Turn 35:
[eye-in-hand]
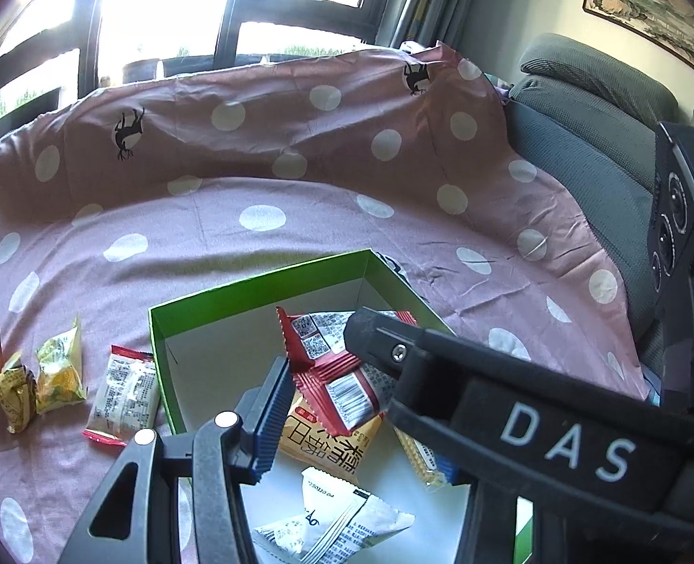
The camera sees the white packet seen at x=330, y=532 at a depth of 4.4 inches.
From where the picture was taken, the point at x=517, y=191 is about 21.1 inches away.
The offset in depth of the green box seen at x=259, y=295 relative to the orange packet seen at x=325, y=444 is 2.4 inches.
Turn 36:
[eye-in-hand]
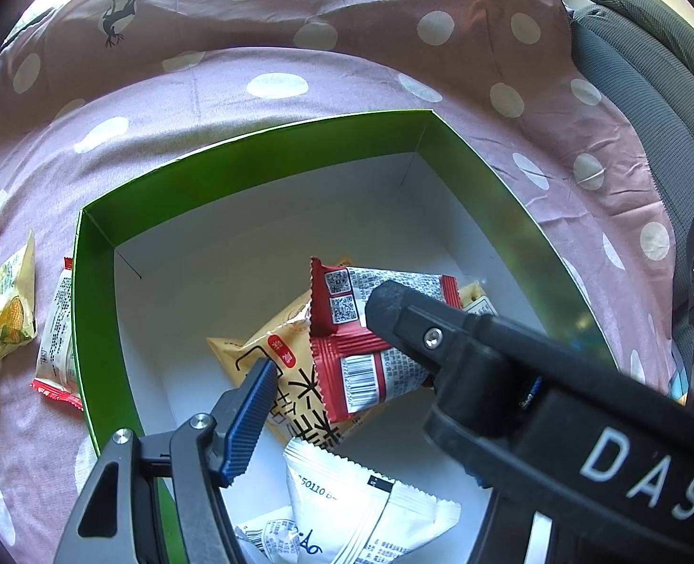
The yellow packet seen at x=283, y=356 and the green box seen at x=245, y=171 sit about 3.6 inches from each other.
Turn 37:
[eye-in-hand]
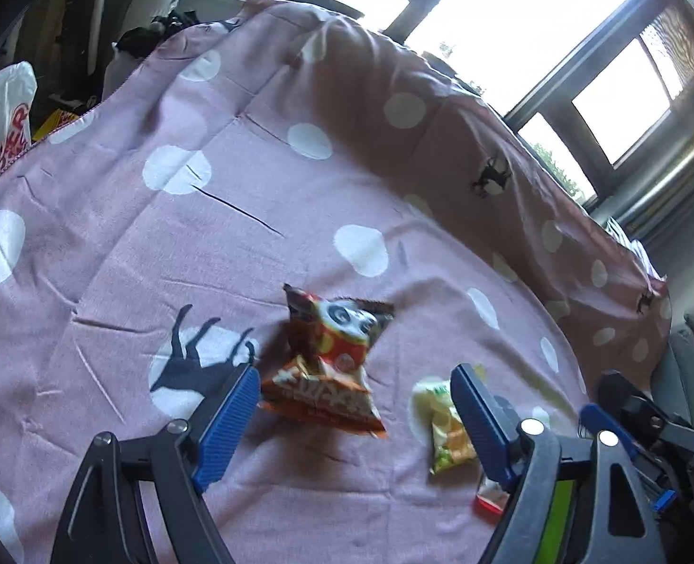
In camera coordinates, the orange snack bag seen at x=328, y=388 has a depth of 5.7 inches.
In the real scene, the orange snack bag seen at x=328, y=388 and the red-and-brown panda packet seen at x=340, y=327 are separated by 1.4 inches, point to point.
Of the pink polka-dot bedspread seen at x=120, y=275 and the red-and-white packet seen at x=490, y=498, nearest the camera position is the pink polka-dot bedspread.
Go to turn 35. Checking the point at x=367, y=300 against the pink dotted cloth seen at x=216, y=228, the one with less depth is the point at x=367, y=300.
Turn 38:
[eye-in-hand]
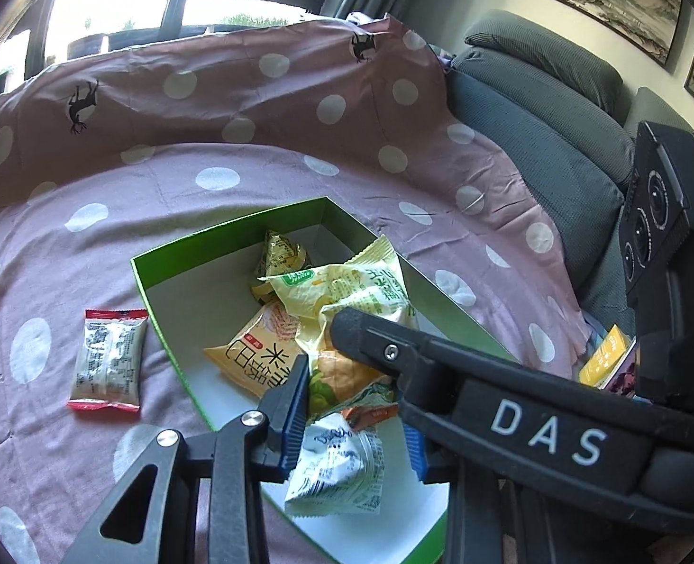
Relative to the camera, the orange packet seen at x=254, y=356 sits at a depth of 7.6 inches.
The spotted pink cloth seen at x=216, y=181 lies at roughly 14.6 inches from the camera.
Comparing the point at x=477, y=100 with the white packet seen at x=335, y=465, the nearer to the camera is the white packet seen at x=335, y=465.
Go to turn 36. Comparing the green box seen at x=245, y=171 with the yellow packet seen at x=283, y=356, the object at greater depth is the green box.
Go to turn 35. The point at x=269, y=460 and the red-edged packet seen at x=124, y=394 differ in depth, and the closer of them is the point at x=269, y=460.
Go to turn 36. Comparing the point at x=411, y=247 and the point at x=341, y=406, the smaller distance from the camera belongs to the point at x=341, y=406.
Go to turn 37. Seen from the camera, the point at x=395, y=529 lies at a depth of 5.5 inches.
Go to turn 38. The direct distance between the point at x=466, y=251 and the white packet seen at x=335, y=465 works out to 16.6 inches.
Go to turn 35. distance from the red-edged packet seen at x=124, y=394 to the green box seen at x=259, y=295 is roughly 5.8 inches
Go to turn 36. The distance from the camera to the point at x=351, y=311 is 4.5 inches.
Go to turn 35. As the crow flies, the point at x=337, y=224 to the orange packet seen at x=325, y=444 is 12.5 inches.
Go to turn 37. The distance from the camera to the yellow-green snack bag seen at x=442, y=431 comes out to 7.8 inches.
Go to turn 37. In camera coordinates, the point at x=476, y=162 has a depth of 17.3 inches.
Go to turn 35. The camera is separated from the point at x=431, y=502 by 6.5 inches.
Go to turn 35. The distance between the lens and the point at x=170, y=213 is 14.8 inches.
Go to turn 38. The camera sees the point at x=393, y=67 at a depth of 21.1 inches.
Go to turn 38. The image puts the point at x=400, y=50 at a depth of 20.9 inches.
